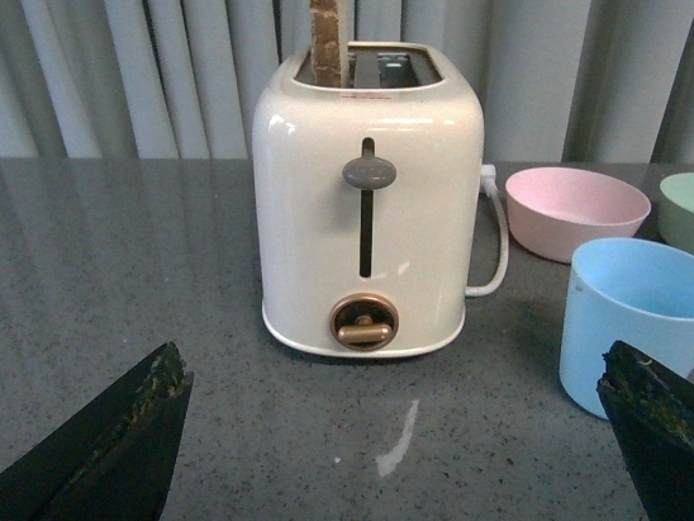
(1) Sliding the camera sideways to get the cup out of the shot quickest, which way should it move, left or right?
[A] left
[B] right
Solution: [A] left
(2) Rotate this image 180 degrees: would the cup then appear higher than the cream toaster?
[A] yes
[B] no
Solution: [A] yes
(3) Suppose the cream toaster slid a tiny bit left within the picture. Would its on-screen distance from the cup grow?
[A] yes
[B] no
Solution: [A] yes
